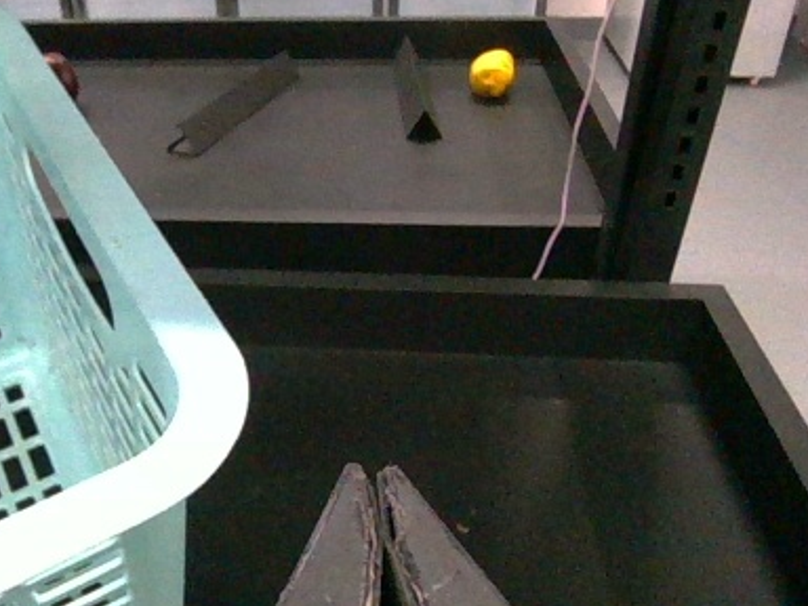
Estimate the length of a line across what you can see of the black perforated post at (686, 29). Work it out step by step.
True size ≈ 7.2 cm
Endpoints: (644, 17), (735, 43)
Size in pixels = √((735 - 644)² + (43 - 17)²) = 95 px
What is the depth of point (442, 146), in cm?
117.0
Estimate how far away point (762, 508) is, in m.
0.605
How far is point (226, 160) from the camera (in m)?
1.152
